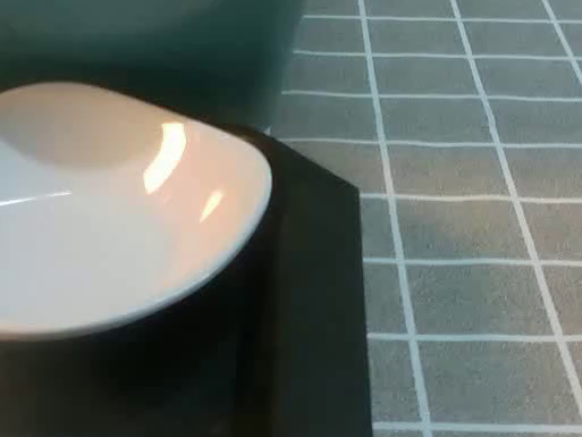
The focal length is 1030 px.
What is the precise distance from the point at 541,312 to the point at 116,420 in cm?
14.6

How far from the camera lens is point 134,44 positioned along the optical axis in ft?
1.28

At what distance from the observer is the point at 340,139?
0.43 metres

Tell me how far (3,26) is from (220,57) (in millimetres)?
80

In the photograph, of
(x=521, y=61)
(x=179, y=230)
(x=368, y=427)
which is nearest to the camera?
(x=368, y=427)

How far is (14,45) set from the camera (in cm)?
39.3

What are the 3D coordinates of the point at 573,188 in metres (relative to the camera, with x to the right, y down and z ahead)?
(0.111, -0.012, 0.405)

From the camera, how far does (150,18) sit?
0.38 metres

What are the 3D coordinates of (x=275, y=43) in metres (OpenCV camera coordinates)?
(-0.006, -0.065, 0.390)

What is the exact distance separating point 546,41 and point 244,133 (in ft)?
0.62

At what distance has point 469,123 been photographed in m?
0.45

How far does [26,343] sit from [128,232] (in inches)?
2.33

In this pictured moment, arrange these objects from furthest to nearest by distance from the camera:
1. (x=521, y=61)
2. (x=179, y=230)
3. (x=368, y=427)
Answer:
(x=521, y=61), (x=179, y=230), (x=368, y=427)

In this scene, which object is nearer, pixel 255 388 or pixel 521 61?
pixel 255 388

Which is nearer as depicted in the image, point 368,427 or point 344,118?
point 368,427

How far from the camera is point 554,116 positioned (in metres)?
0.45

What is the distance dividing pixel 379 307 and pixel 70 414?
0.11 metres

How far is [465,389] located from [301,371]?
0.07m

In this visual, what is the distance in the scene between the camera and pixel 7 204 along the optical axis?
1.215 feet

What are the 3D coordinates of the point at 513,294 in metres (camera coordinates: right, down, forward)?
(0.077, 0.026, 0.353)

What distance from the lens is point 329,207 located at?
1.104ft

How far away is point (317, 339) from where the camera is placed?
284 mm

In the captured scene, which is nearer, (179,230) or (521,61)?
(179,230)
